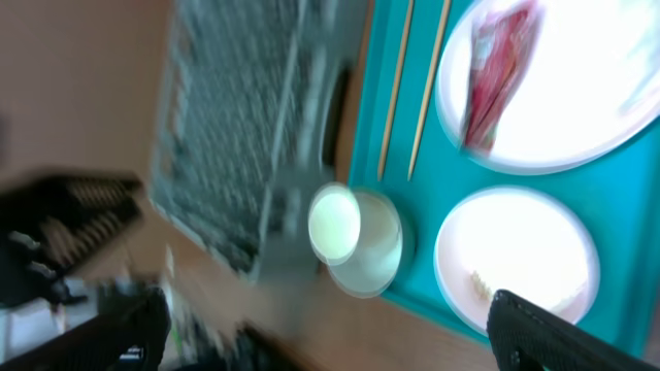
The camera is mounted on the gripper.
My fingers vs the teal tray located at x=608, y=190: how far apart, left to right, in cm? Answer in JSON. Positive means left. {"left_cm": -22.2}
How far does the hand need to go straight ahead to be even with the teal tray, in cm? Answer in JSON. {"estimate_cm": 16.7}
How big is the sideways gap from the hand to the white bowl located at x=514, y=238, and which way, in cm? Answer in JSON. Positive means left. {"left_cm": -16.6}
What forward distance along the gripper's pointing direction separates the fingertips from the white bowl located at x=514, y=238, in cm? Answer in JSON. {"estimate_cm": 18.0}
